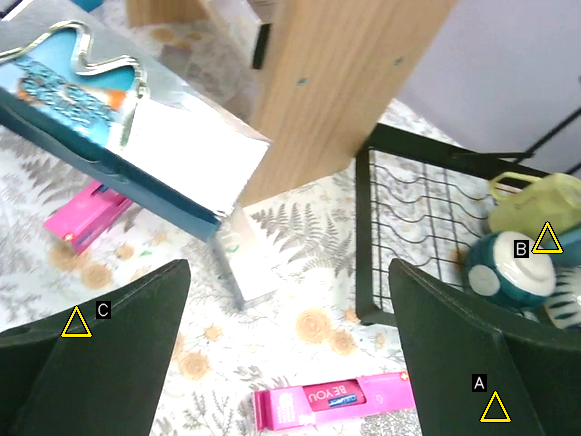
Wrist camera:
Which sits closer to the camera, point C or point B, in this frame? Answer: Point C.
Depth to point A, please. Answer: 7.1 cm.
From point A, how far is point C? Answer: 9.3 cm.
